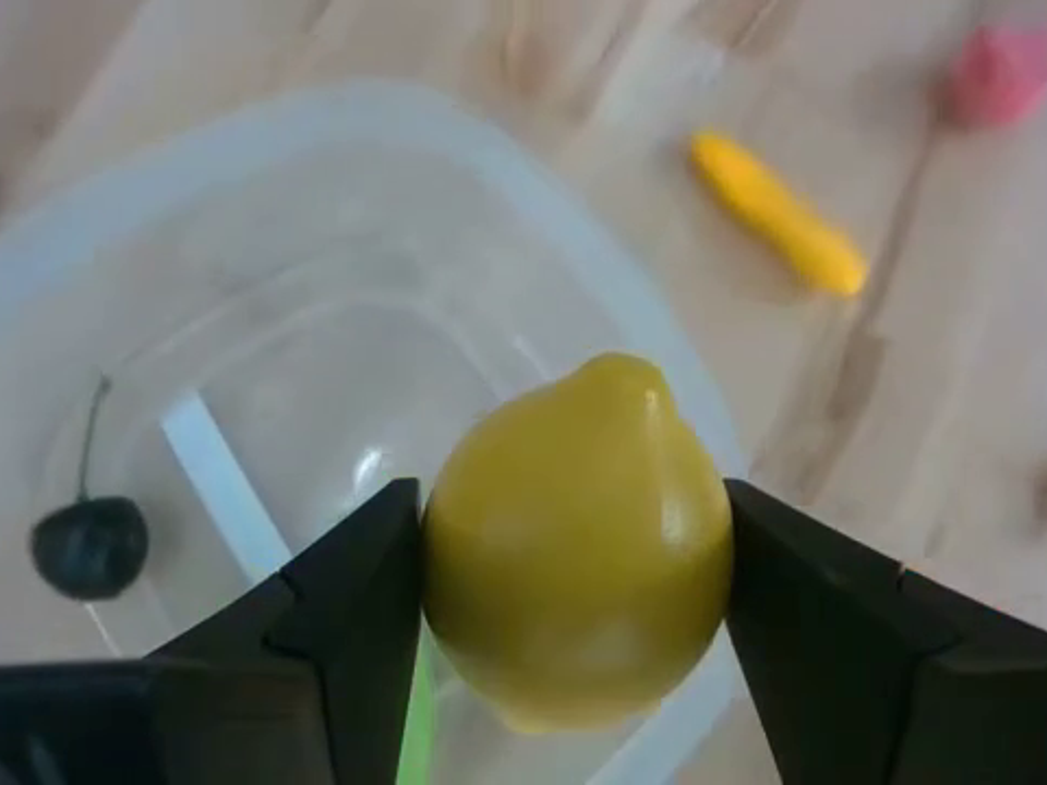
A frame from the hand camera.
true width of the yellow lemon-shaped toy: 4.4 centimeters
the yellow lemon-shaped toy z distance from camera: 8.9 centimeters
the dark cherry z-depth: 16.9 centimeters
the tupperware z distance from camera: 19.4 centimeters
